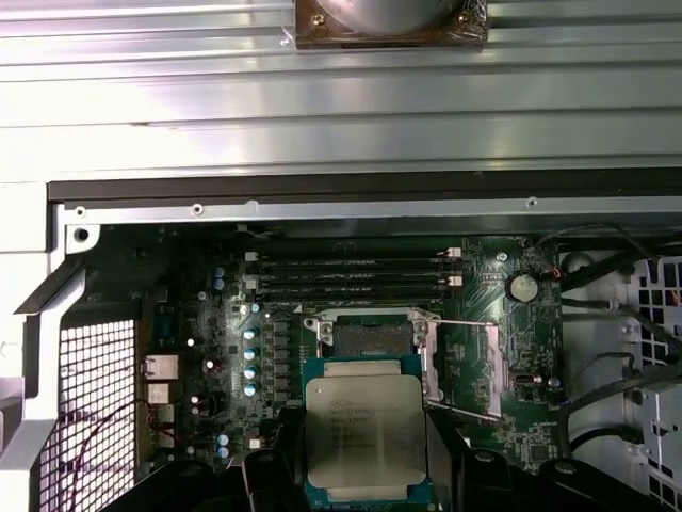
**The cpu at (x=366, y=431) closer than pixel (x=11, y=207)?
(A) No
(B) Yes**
B

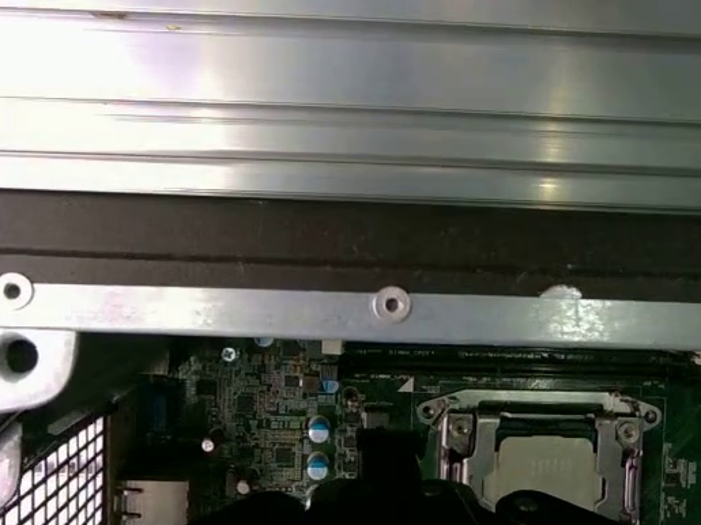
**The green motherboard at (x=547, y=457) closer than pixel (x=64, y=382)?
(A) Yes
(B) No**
B

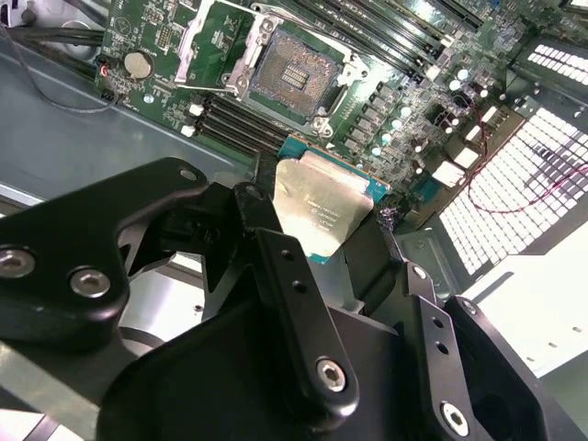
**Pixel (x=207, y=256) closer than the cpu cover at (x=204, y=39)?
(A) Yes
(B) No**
A

